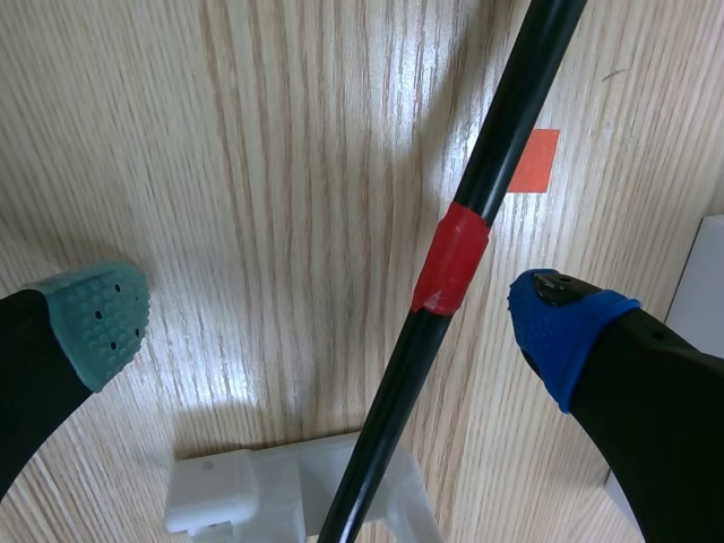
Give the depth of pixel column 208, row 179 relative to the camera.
~0.110m
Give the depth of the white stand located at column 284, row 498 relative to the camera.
~0.143m
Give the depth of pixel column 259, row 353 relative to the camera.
~0.138m
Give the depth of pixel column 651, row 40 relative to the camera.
~0.121m
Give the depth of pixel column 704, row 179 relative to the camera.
~0.148m
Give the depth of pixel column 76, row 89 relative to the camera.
~0.095m
